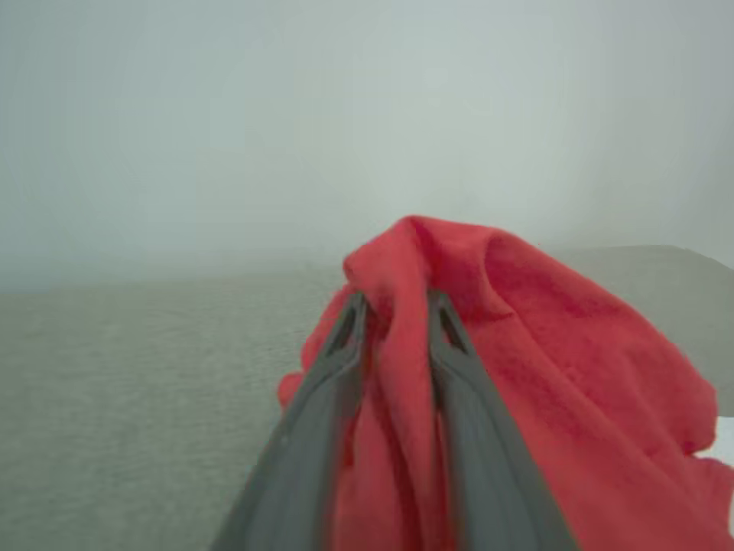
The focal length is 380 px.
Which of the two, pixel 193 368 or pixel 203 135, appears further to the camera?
pixel 203 135

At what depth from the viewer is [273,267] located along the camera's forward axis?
0.443 metres

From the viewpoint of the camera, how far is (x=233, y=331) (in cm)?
21.7

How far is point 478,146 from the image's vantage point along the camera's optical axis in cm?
45.6

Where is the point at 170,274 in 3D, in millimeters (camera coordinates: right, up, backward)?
(-204, 1, -403)

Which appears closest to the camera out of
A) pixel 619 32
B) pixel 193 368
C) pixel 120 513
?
pixel 120 513

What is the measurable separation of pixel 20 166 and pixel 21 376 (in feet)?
0.753

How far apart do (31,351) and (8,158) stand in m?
0.216

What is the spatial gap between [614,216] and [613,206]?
0.075 ft

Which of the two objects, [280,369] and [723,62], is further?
[723,62]

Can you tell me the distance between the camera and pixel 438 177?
1.507 ft

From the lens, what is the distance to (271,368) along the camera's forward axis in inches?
7.67

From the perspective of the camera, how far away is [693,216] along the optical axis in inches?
28.47

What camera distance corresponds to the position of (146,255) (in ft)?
1.263

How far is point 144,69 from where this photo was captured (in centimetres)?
30.4

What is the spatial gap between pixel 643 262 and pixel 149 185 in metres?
0.529

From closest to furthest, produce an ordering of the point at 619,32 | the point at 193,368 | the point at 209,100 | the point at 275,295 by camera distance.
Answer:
the point at 193,368 → the point at 275,295 → the point at 209,100 → the point at 619,32

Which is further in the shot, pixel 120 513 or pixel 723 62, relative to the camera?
pixel 723 62

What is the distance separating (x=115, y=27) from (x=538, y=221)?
21.61 inches

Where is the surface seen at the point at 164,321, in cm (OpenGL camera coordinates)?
(-11.4, -2.6, -21.9)

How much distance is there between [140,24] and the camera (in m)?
0.287

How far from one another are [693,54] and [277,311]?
685 millimetres

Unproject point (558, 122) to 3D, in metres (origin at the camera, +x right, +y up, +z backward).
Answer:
(0.254, 0.203, -0.479)
